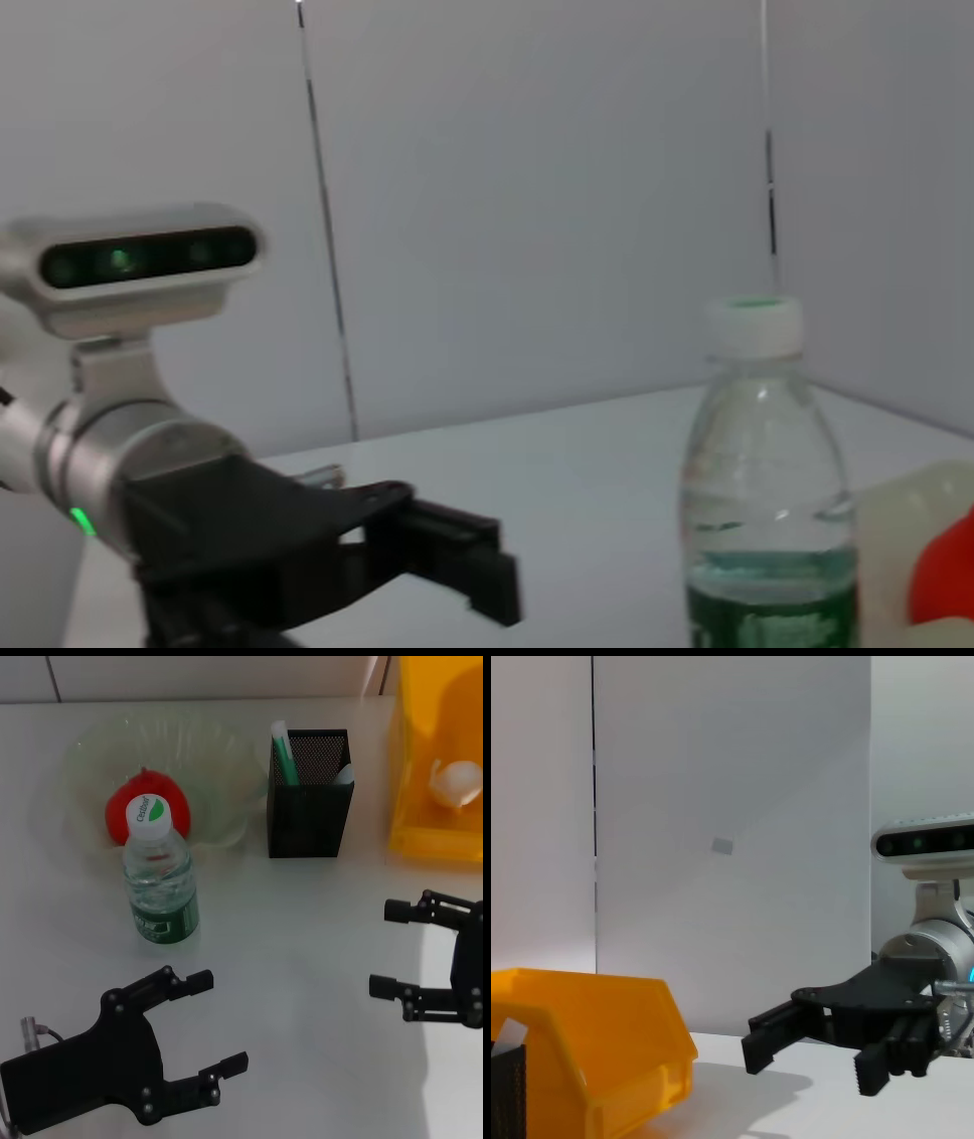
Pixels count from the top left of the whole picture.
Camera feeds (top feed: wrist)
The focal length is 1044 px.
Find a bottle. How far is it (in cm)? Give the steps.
Pixel: (762, 541)
Edge pixels: (681, 517), (854, 512)
Size in the image = sqrt((854 - 681)^2 + (517 - 512)^2) = 173 px
Actual size: about 5.9 cm
Depth = focal length * actual size / size in the image = 1044 * 5.9 / 173 = 35.6 cm
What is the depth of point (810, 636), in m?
0.350
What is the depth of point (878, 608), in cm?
45.0
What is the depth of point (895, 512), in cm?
50.4
